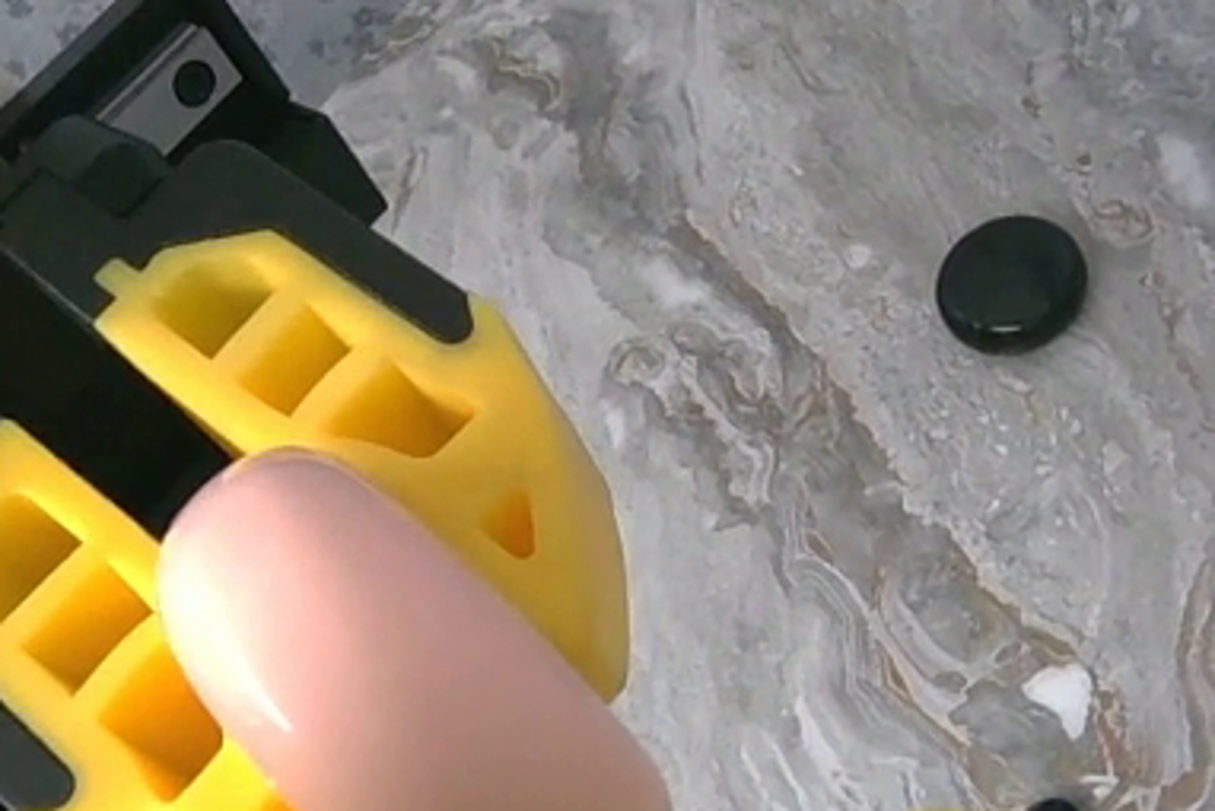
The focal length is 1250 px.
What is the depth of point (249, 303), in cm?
13.2
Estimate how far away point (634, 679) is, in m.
0.448
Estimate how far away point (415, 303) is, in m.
0.128
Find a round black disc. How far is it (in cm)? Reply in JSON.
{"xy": [1013, 281], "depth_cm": 40.7}
